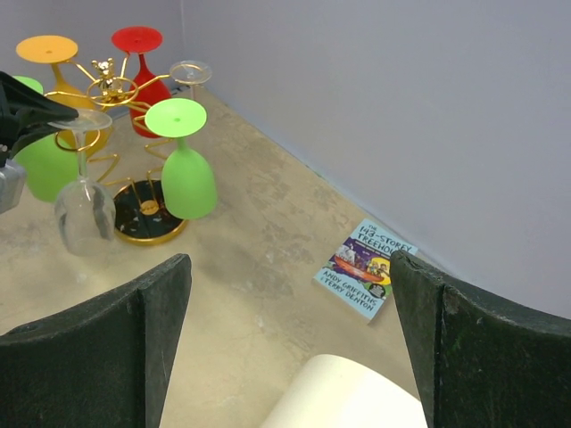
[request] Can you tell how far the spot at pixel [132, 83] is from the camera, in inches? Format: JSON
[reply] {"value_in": 19.6}
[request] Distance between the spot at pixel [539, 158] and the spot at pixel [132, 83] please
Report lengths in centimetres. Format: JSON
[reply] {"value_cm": 61.0}
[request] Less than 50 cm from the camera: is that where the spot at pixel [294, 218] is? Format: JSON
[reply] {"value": false}
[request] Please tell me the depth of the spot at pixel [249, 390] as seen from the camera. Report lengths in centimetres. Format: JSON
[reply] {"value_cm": 55.4}
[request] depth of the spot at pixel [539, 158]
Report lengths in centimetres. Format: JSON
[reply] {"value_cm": 52.1}
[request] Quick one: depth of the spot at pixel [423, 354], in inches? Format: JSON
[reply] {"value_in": 4.5}
